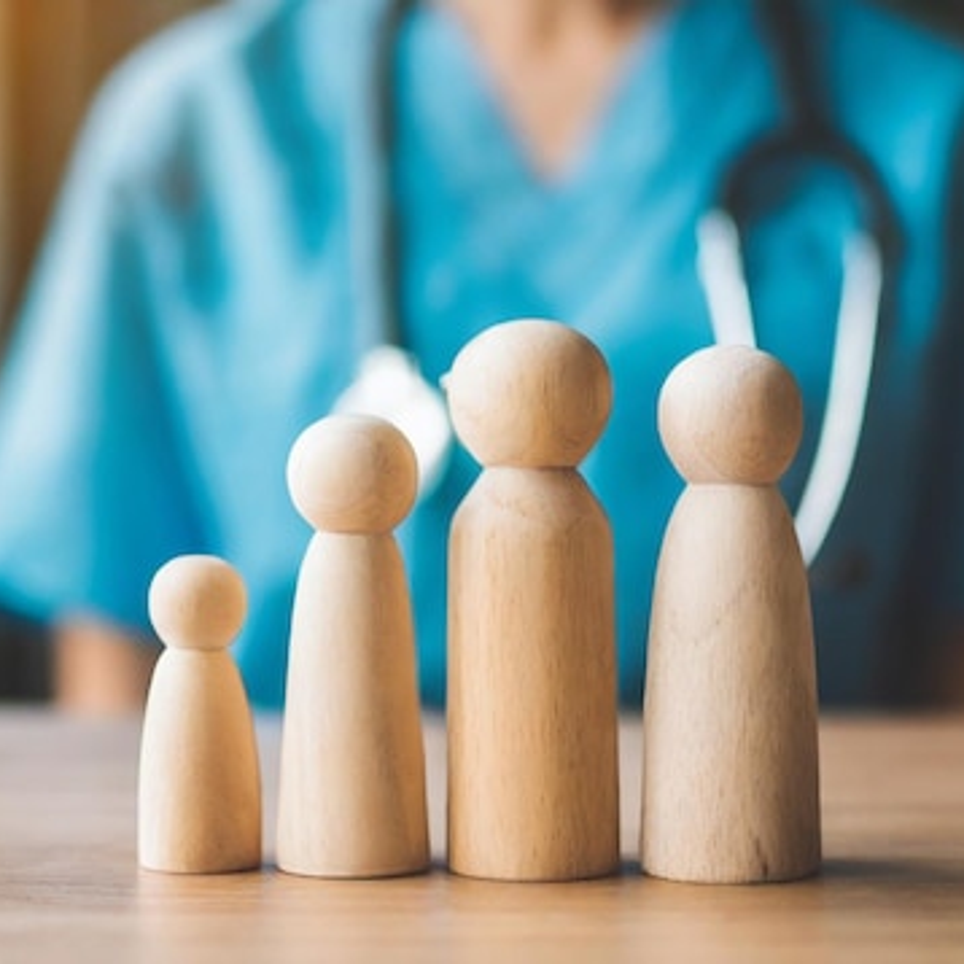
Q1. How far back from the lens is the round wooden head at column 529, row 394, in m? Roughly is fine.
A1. Around 0.50 metres.

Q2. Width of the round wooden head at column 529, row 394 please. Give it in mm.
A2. Roughly 27 millimetres.

